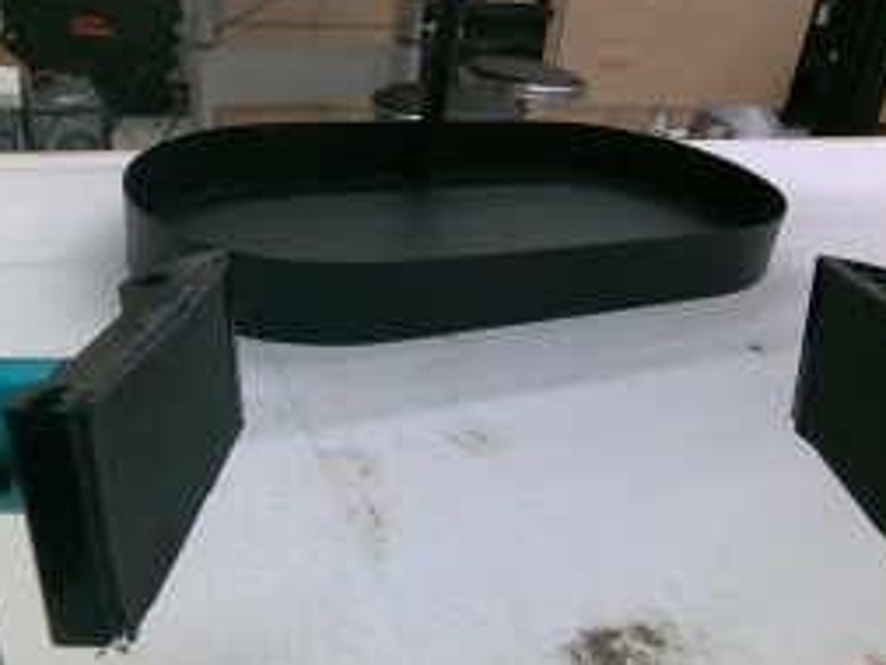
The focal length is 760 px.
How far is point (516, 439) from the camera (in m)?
0.222
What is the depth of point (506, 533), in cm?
18.6
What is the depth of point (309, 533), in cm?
17.8
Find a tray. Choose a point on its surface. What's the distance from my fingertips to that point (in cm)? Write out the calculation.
Where the fingertips would meet: pixel (509, 313), depth ~ 11.4 cm
Tray: pixel (400, 232), depth ~ 35.0 cm
Forward = object depth - fingertip depth = 35.0 - 11.4 = 23.6 cm
Right of the fingertips ~ -3.0 cm
Down from the fingertips ~ -2.2 cm
Distance = sqrt(forward**2 + right**2 + down**2) = sqrt(23.6**2 + (-3.0)**2 + (-2.2)**2) = 23.9 cm
